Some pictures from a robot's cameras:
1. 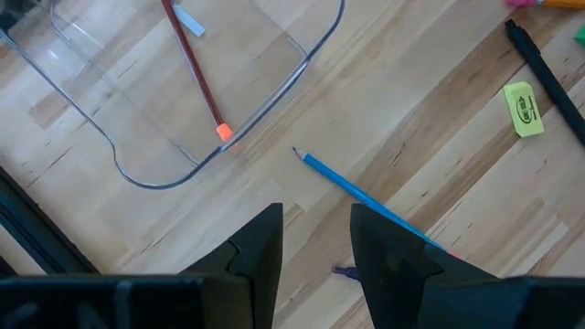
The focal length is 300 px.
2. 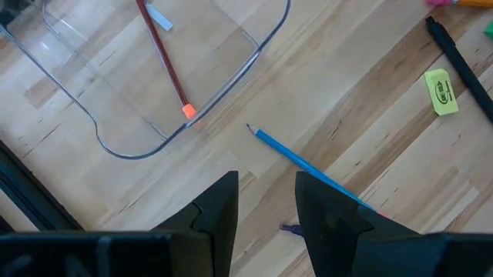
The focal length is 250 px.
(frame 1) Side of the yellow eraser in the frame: right.
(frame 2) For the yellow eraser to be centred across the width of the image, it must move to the left.
